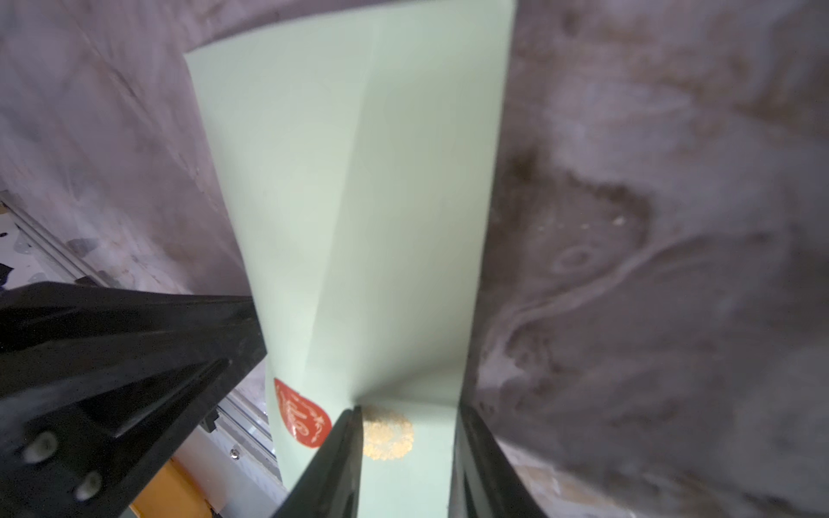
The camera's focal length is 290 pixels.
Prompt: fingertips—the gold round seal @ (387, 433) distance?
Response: 12 mm

